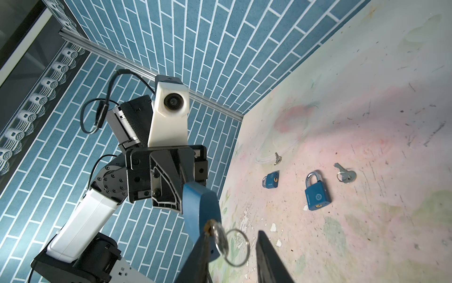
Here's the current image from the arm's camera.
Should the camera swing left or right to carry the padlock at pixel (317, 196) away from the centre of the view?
Left

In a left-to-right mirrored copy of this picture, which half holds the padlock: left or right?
Left

